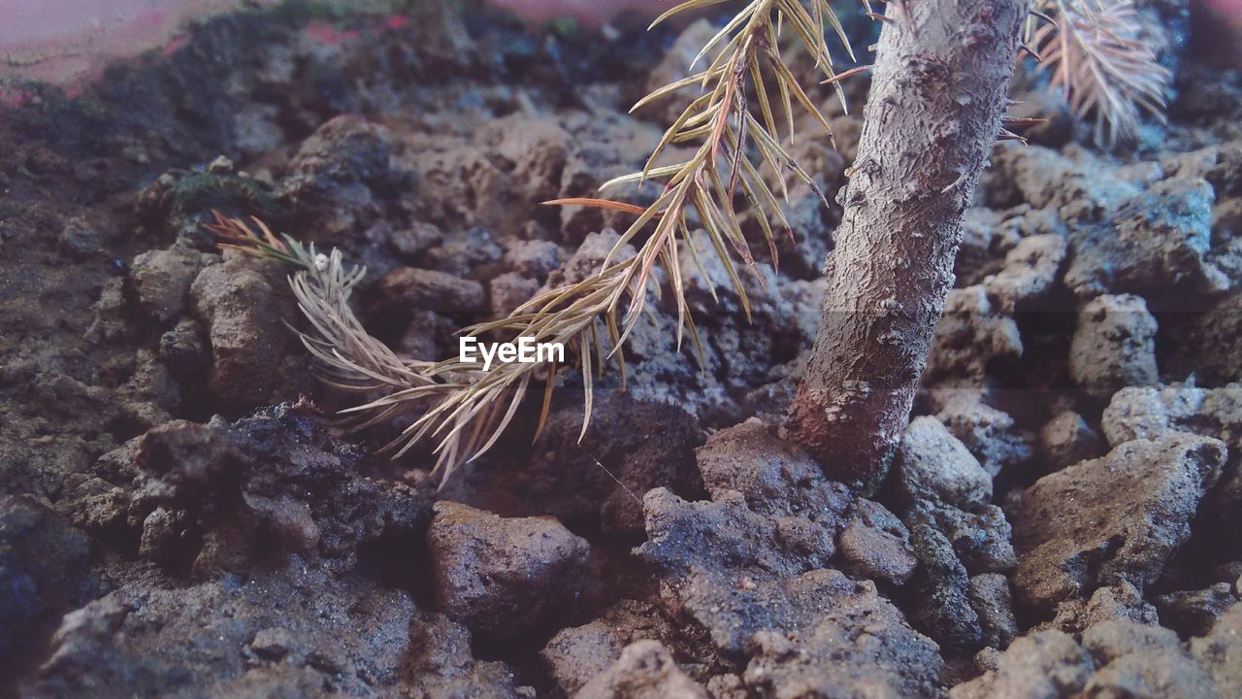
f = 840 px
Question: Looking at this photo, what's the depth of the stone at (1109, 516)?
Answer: about 0.118 m

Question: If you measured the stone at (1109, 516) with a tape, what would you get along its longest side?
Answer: about 0.035 m

